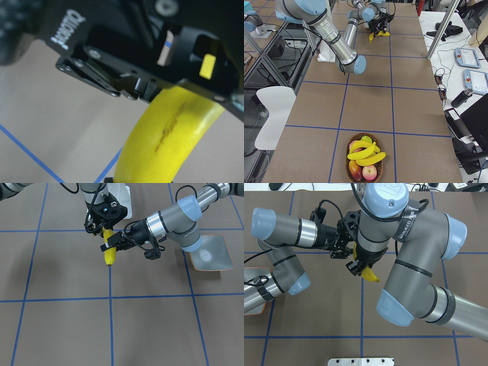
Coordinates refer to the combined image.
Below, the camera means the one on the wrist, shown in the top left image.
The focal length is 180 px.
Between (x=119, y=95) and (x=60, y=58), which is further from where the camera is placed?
(x=119, y=95)

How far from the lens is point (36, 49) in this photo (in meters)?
0.427

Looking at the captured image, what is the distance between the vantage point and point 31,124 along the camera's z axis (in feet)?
1.385

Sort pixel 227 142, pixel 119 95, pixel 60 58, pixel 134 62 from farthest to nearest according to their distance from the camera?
pixel 227 142
pixel 119 95
pixel 60 58
pixel 134 62

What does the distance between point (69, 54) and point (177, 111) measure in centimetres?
7.5

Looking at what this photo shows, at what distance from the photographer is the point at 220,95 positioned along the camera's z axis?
79 millimetres

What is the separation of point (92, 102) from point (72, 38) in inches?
12.58

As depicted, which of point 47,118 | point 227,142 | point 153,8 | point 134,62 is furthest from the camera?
point 47,118

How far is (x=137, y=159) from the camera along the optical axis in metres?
0.111

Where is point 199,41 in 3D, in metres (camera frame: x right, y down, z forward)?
(0.032, -0.021, 0.074)

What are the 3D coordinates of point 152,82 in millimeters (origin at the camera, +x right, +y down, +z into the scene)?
(15, -4, 89)

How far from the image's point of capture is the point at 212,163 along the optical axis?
367 millimetres

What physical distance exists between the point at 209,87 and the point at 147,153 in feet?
0.179

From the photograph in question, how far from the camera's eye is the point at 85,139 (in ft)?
1.324

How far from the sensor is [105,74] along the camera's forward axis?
119 millimetres

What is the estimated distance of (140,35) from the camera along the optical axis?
0.074m

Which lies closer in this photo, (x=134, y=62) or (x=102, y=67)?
(x=134, y=62)

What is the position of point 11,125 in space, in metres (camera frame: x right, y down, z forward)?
(-0.271, 0.084, 0.429)

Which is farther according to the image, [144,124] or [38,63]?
[38,63]

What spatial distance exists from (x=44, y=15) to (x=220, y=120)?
38.9 cm

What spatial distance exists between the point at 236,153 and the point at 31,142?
45.8 cm

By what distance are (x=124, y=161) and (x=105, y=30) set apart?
85mm

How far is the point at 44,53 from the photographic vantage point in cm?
42.4
